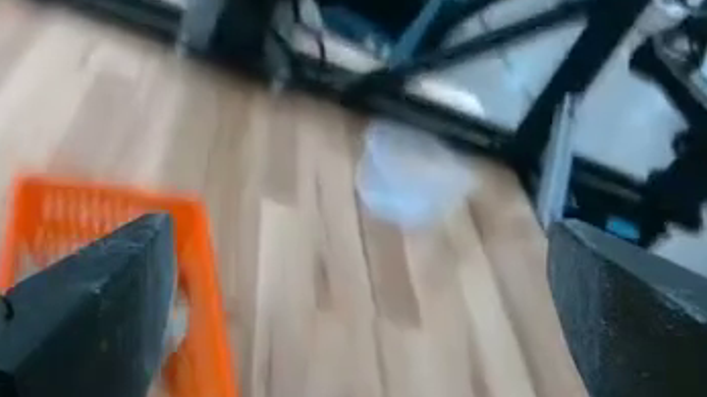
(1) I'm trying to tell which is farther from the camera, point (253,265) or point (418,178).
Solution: point (418,178)
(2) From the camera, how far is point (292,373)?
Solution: ~42.2 centimeters
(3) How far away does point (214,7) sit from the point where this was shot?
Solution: ~65.8 centimeters
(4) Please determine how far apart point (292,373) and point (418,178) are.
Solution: ~29.6 centimeters
